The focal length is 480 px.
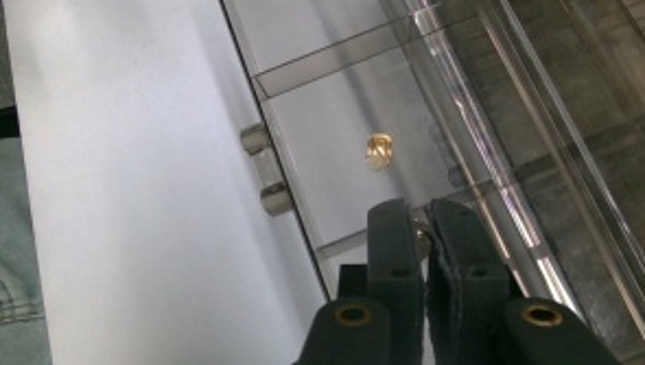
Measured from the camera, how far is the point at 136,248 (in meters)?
0.257

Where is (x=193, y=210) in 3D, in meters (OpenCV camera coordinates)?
(-0.067, 0.016, 0.260)

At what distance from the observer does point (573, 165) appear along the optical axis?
139 millimetres

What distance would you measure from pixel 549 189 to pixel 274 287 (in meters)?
0.141

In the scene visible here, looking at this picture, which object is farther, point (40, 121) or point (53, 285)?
point (40, 121)

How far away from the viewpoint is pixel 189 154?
271 mm

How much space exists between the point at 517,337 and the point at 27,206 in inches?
14.82

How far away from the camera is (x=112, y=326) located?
245 millimetres

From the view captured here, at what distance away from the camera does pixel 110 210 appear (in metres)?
0.266

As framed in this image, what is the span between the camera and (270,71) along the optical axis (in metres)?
0.253

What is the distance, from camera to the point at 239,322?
9.32 inches

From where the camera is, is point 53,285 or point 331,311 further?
point 53,285

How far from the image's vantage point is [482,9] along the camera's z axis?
0.170 m

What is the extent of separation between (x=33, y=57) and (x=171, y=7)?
8.6 cm

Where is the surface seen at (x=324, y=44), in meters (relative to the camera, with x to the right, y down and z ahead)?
(0.002, -0.080, 0.283)

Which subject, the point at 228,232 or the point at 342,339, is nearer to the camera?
the point at 342,339

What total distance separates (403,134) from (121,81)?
16.7 cm

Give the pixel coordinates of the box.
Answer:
[569, 112]
